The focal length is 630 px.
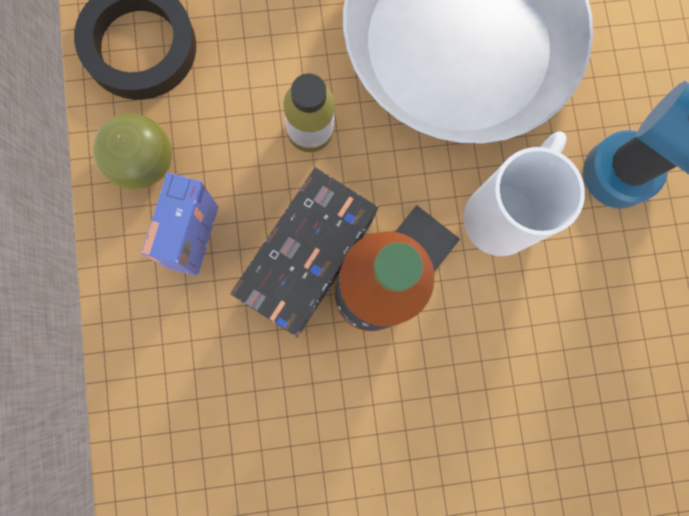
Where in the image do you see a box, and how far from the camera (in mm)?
(181,224), 512 mm

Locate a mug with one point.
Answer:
(527, 198)

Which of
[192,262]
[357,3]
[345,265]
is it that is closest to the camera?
[345,265]

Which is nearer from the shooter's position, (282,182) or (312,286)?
(312,286)

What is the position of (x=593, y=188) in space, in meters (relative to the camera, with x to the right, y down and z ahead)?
(0.242, -0.067, 0.614)

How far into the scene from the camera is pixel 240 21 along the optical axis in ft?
2.097

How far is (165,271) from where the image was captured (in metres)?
0.599

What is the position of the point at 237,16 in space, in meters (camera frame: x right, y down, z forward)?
(-0.108, -0.244, 0.640)

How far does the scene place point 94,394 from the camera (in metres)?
0.580

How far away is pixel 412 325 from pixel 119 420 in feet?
0.934

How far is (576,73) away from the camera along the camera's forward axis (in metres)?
0.603

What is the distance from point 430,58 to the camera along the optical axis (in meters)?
0.637

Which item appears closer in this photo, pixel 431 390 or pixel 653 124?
pixel 653 124

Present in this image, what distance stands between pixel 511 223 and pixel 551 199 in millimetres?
89

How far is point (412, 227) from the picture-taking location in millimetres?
610

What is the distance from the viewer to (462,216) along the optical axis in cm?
61.9

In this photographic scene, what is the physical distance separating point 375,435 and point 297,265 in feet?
0.592

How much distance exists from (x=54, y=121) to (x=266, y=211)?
1.995ft

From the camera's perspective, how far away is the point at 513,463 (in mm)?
587
